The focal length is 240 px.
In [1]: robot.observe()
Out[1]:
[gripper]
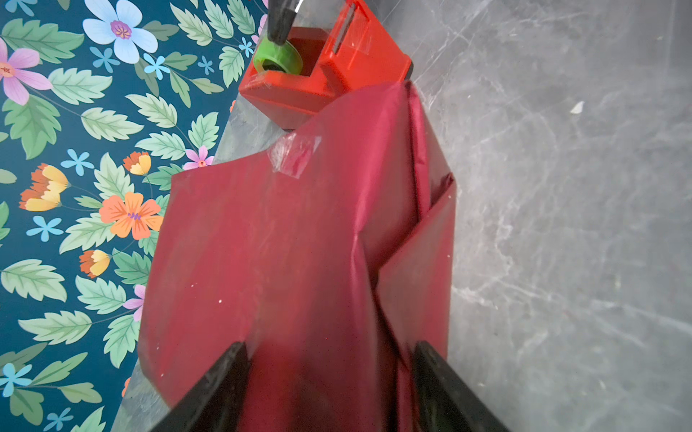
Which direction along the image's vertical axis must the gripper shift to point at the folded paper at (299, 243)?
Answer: Up
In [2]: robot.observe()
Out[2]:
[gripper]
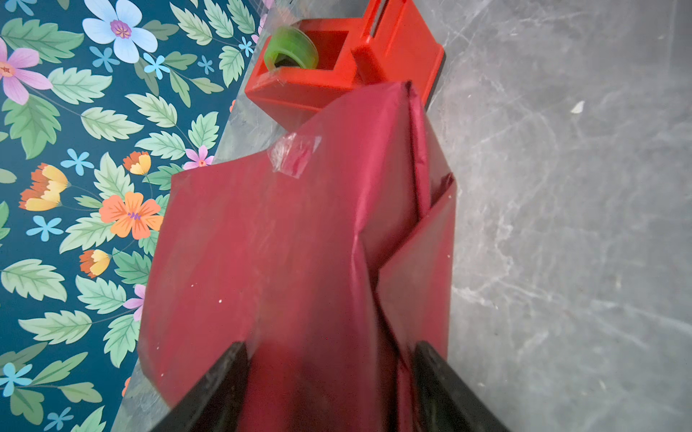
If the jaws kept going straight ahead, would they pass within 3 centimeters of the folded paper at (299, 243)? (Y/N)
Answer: N
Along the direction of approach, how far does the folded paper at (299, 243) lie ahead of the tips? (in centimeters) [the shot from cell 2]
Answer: 1.6 centimeters
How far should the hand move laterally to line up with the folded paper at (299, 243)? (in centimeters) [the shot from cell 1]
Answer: 1.1 centimeters left
